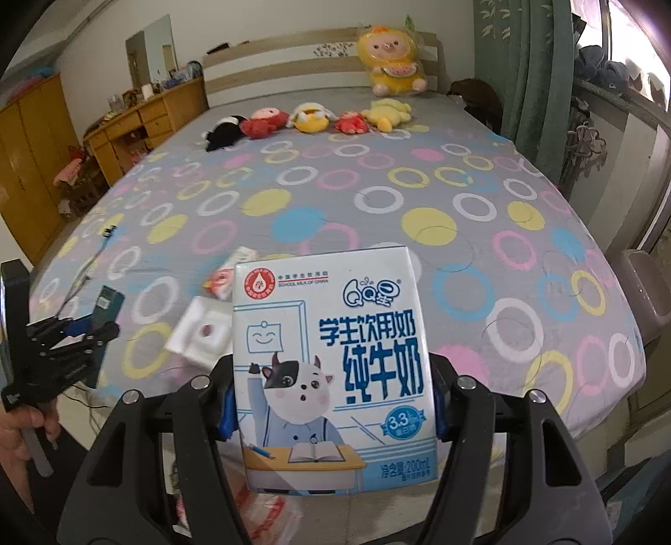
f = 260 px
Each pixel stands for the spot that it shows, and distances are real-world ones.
point x=267, y=162 to point x=412, y=227 straight line: 50 cm
camera depth of point x=458, y=415: 6 cm
dist point x=218, y=148 to point x=183, y=361: 90 cm
camera proximity point x=534, y=212 vs point x=313, y=266: point x=313, y=266
camera depth of point x=412, y=227: 47 cm
point x=218, y=148/point x=267, y=162 closer to camera: point x=267, y=162
